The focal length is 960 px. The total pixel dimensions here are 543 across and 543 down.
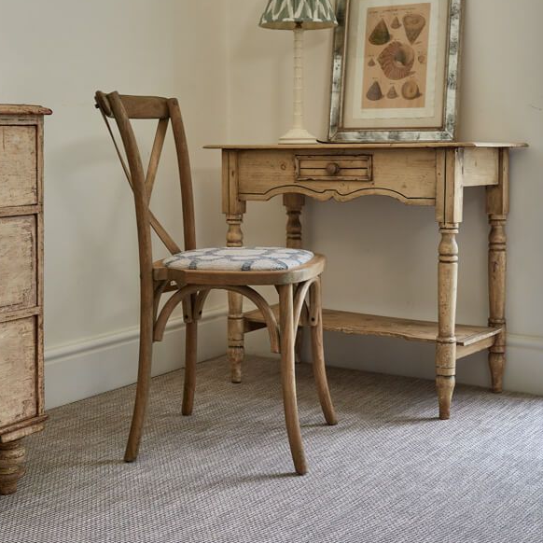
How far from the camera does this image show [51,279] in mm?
2967

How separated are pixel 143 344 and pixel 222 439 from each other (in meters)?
0.37

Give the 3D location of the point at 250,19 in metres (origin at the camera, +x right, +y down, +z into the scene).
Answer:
(-0.08, -0.94, 3.60)

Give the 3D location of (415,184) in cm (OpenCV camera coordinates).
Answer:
(42, -25, 280)

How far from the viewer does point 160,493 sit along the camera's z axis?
2.21 metres

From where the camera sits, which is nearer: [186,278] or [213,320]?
[186,278]

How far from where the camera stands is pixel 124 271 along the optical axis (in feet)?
10.7

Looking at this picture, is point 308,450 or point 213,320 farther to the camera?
point 213,320

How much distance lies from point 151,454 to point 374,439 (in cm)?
61

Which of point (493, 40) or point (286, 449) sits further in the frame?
point (493, 40)

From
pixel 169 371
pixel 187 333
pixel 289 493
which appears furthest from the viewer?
pixel 169 371

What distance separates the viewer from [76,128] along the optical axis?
3.02m

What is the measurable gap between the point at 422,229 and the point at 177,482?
1.40 meters

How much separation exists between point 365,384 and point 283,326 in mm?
990

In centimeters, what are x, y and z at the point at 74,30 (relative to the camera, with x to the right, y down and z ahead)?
(-61, -75, 299)

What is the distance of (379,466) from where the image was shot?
7.87 feet

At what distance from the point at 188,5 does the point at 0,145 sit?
1.56 metres

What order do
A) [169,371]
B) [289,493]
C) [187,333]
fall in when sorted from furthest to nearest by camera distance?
[169,371]
[187,333]
[289,493]

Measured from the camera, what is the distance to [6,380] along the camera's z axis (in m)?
2.17

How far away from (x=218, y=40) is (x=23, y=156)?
1633 millimetres

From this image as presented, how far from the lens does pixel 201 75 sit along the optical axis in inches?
140

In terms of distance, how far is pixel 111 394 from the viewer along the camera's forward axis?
313 centimetres

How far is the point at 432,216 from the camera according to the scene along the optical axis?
3.25 meters
